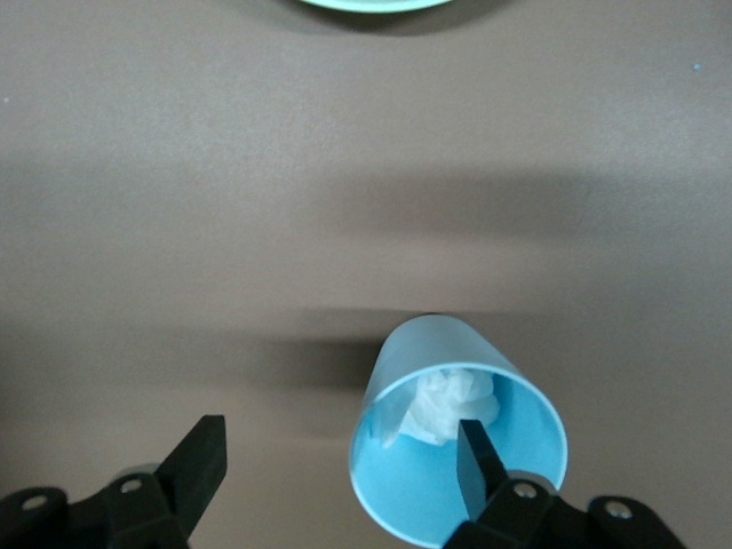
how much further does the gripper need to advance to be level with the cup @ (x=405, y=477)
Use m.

about 0.023 m

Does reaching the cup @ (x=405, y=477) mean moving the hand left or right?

right

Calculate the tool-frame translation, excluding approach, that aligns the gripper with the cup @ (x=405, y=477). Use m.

0.026 m right and 0.025 m down

